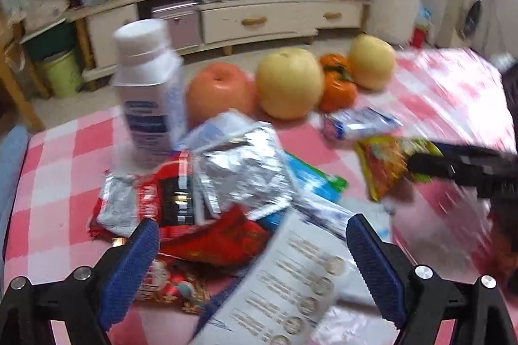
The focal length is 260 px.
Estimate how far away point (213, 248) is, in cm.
14.0
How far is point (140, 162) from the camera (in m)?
0.247
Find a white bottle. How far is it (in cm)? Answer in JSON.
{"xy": [147, 81], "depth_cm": 17.1}
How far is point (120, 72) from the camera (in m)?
0.169
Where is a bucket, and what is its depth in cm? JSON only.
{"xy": [61, 69], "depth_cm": 99.9}
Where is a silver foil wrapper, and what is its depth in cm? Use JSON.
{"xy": [245, 169], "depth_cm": 18.0}
